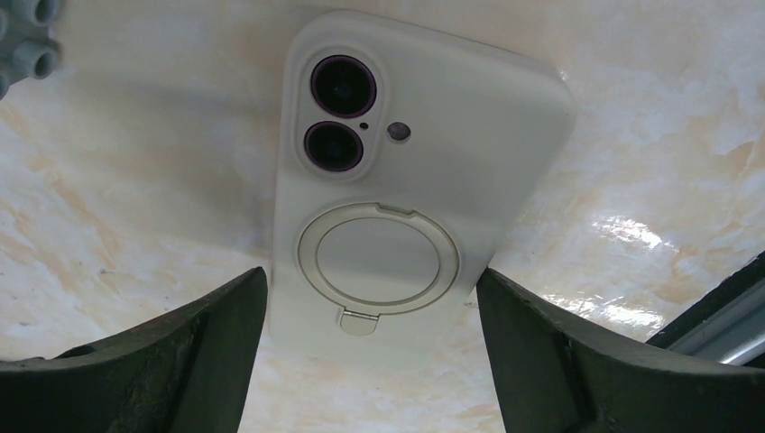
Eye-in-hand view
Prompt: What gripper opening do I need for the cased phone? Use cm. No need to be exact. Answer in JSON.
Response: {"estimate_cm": 7}

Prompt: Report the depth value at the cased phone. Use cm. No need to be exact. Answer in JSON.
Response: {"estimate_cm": 10}

